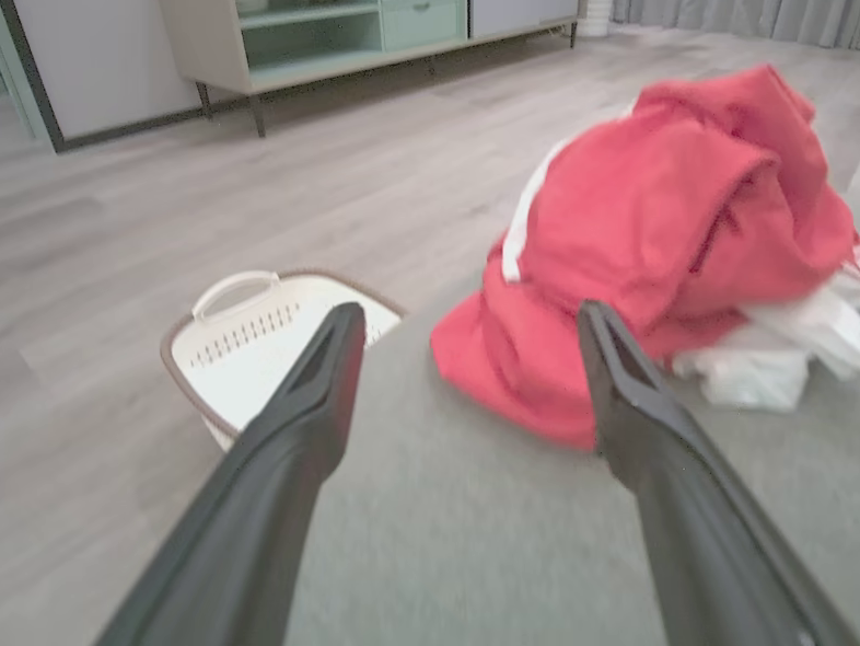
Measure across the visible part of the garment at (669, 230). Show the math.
Physical size ≈ 18.3 cm
Edges: (453, 384), (811, 130)
Size in pixels = √((811 - 453)² + (384 - 130)²) = 439 px
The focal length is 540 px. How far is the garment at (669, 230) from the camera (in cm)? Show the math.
Distance from the camera = focal length × physical size / size in pixels = 540 × 18.3 / 439 = 22.5 cm
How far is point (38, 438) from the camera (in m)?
0.68
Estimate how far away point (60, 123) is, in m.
1.51
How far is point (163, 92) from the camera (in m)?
1.69
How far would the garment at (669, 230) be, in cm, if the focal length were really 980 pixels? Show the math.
Distance from the camera = focal length × physical size / size in pixels = 980 × 18.3 / 439 = 40.9 cm
